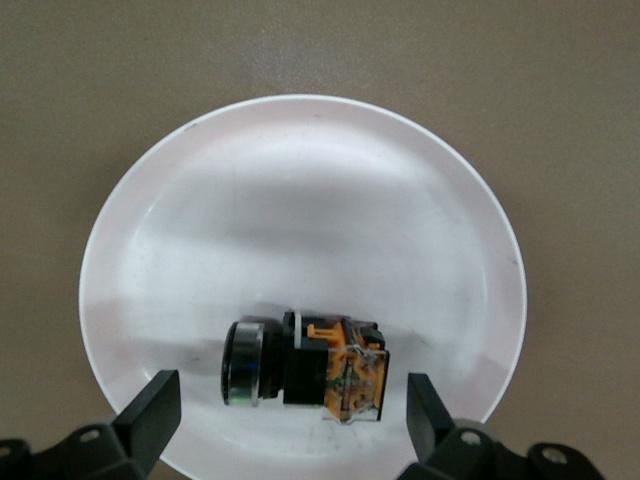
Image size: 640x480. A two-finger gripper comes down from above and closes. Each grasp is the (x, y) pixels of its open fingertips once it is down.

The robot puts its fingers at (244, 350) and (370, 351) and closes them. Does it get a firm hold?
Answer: No

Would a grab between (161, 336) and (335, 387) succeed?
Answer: No

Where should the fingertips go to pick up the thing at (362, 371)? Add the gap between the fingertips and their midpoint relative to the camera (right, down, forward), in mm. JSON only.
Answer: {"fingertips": [[210, 362], [401, 364]], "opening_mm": 88, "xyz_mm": [-8, 56, 177]}

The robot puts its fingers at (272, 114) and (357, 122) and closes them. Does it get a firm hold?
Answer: No

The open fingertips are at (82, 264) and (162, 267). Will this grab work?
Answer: Yes

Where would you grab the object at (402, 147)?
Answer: [[314, 72], [316, 161]]

